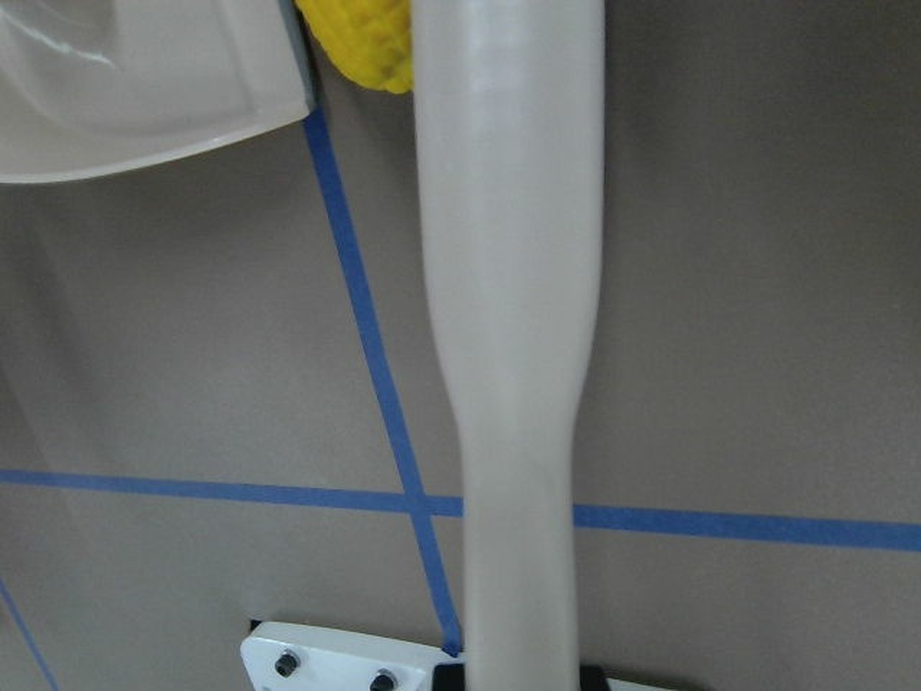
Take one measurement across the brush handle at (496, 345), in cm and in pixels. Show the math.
Real size ≈ 2.7 cm
Opposite edges: (438, 345), (589, 345)
Size in pixels = 589 - 438 = 151 px
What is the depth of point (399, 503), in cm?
29.2
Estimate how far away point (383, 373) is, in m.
0.269
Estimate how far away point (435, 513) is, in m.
0.285
